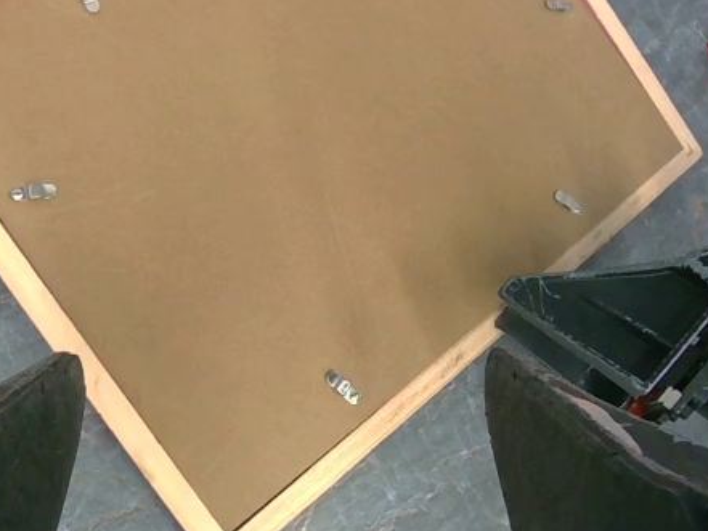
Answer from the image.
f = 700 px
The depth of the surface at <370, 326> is 16.3 in.
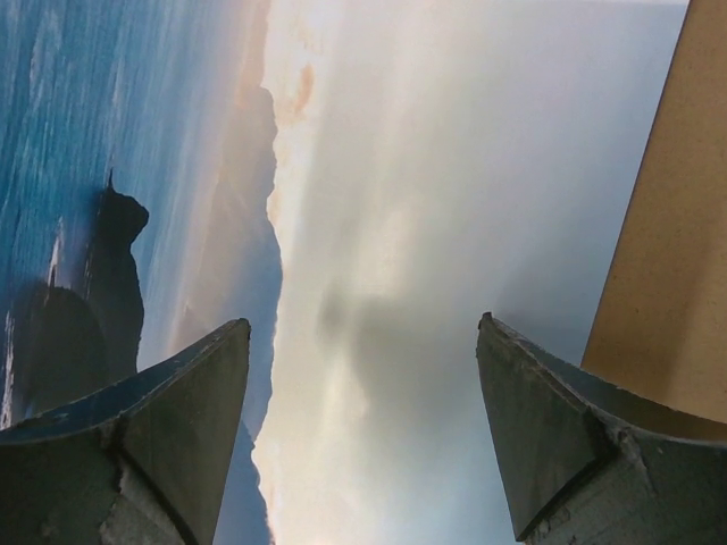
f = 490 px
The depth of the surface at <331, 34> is 6.7 in.
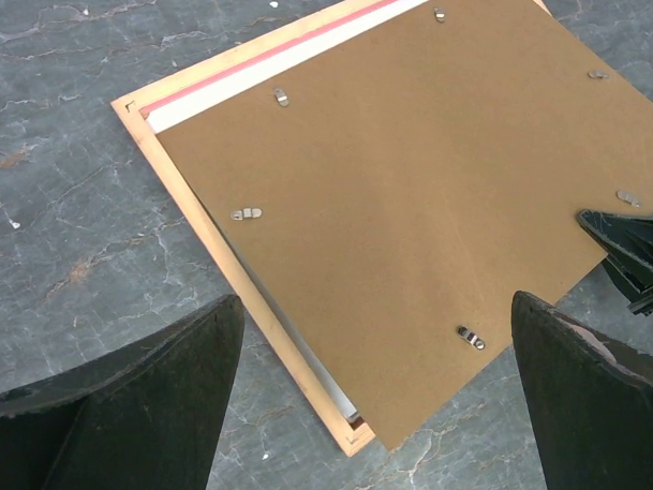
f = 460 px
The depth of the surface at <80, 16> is 16.2 in.
